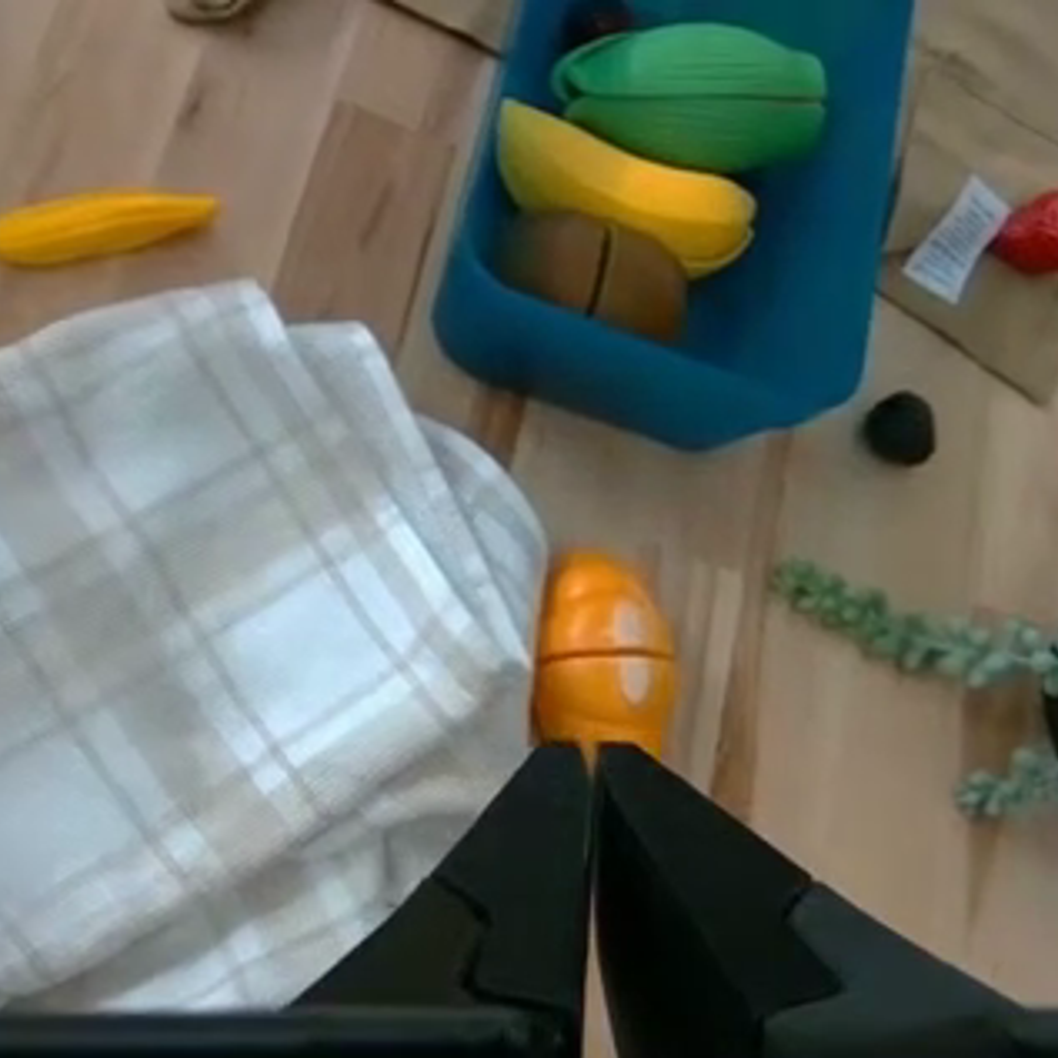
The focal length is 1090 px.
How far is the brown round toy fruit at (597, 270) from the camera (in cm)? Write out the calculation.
Real size ≈ 5.7 cm
Edge pixels: (509, 241), (686, 300)
Apparent size = √((686 - 509)² + (300 - 241)²) = 187 px
Distance from the camera = focal length × real size / apparent size = 1090 × 5.7 / 187 = 33.2 cm
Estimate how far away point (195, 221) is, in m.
0.32
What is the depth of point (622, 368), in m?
0.31
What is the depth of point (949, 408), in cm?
41.2
